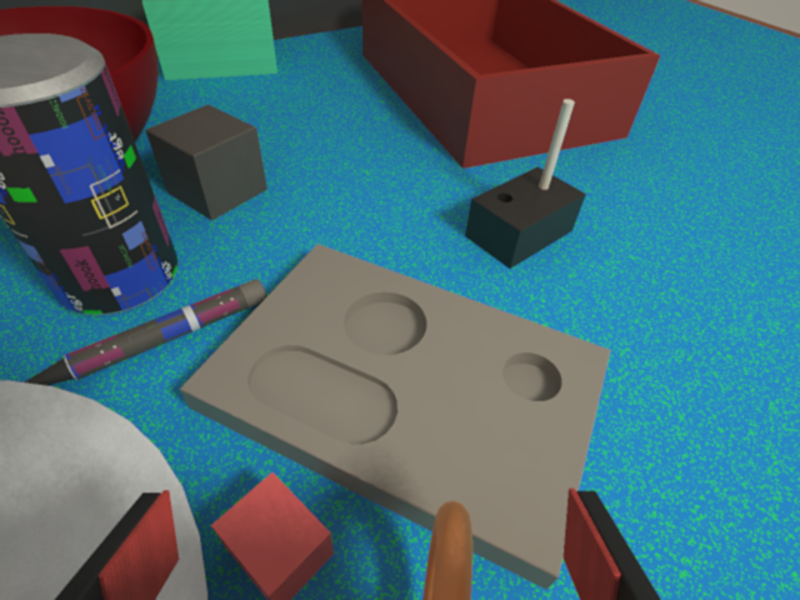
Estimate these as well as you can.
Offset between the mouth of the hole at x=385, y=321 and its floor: 8 millimetres
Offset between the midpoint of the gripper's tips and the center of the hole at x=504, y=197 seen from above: 226 millimetres
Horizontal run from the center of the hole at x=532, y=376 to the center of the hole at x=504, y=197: 124 millimetres
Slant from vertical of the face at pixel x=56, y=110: 0 deg
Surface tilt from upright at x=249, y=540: 90 deg
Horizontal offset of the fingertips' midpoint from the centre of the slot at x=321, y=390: 82 millimetres
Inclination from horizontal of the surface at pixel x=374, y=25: 90 deg
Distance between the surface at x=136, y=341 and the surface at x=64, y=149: 92 millimetres
